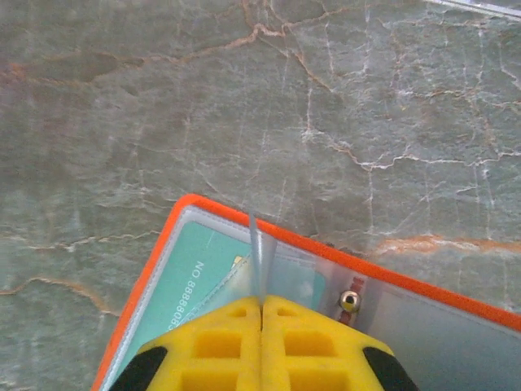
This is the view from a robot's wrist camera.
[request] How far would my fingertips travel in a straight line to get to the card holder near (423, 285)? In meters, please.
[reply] 0.055
